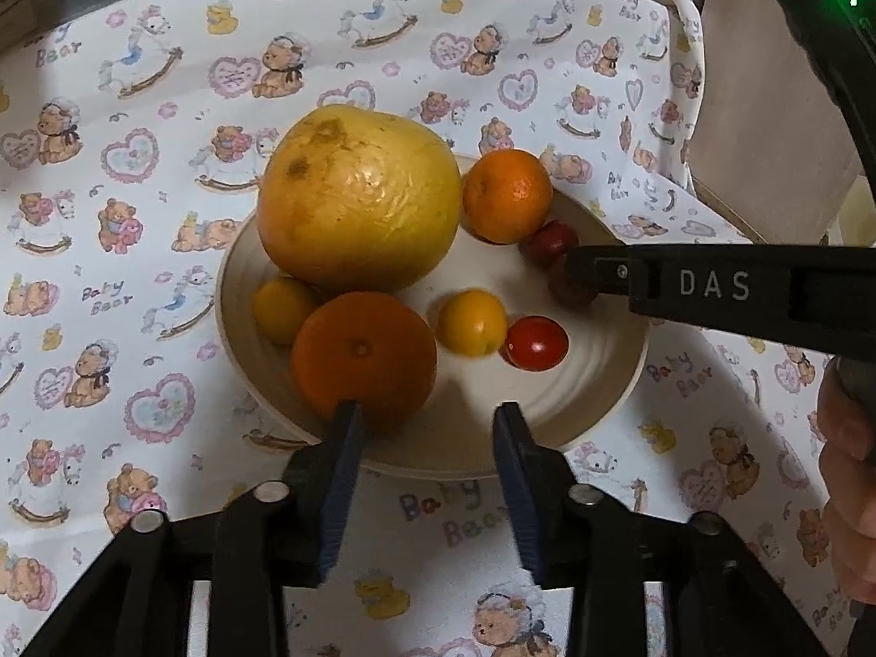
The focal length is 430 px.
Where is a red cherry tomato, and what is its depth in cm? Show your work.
Location: (535, 344)
Endpoints: (506, 335), (568, 353)
Apparent span = √((568 − 506)² + (353 − 335)²) = 65 px
Real span ≈ 2.7 cm
Distance from the camera = focal length × real span / apparent span = 430 × 2.7 / 65 = 17.9 cm
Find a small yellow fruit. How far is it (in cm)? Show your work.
Location: (472, 322)
Endpoints: (436, 317), (507, 328)
Apparent span = √((507 − 436)² + (328 − 317)²) = 72 px
Real span ≈ 3.0 cm
Distance from the camera = focal length × real span / apparent span = 430 × 3.0 / 72 = 17.9 cm
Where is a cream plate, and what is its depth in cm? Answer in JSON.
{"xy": [599, 395], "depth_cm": 15.4}
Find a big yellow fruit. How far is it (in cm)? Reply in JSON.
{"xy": [357, 201], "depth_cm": 14.5}
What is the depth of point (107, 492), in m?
0.125
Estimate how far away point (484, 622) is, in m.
0.113
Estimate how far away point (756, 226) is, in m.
0.306
